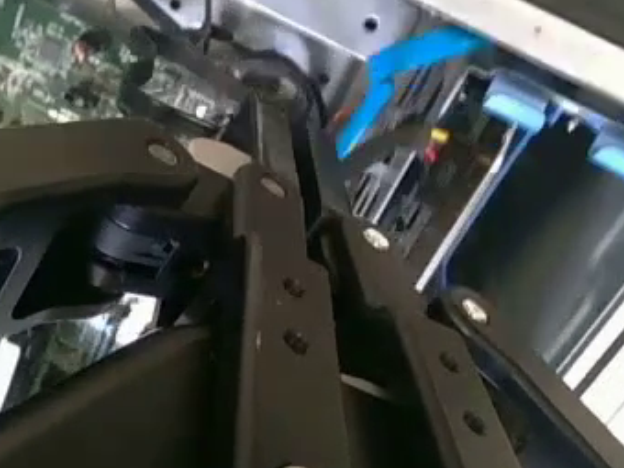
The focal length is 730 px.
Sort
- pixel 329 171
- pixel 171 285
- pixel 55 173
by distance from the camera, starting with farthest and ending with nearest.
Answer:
pixel 329 171, pixel 171 285, pixel 55 173

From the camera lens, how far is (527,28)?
176 millimetres

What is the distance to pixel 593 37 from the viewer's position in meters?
0.175

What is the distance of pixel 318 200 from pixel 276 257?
0.041 meters

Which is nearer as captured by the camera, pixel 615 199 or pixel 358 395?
pixel 358 395

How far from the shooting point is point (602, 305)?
0.726 feet

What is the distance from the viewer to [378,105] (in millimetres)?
258

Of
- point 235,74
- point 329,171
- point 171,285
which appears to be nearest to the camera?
point 171,285

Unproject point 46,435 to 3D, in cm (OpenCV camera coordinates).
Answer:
(-2.4, 1.8, 6.7)

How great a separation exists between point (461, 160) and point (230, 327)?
0.134 metres

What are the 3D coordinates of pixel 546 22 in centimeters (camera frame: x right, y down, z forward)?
(5.6, -5.1, 17.5)

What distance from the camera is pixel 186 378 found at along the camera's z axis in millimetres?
82

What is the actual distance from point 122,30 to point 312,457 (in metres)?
0.322

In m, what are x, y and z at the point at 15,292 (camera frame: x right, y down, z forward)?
(-0.039, 0.008, 0.095)

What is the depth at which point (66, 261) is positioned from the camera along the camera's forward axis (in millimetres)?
105

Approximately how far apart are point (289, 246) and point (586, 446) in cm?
4.7

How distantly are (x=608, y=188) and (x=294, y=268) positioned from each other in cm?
18.8

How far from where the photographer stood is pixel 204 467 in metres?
0.072

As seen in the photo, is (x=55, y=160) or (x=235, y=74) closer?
(x=55, y=160)

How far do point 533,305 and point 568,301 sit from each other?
0.078ft

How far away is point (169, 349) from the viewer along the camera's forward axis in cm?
8.4

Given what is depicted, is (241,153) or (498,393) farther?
(241,153)

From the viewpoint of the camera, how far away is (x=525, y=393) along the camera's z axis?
0.359 feet
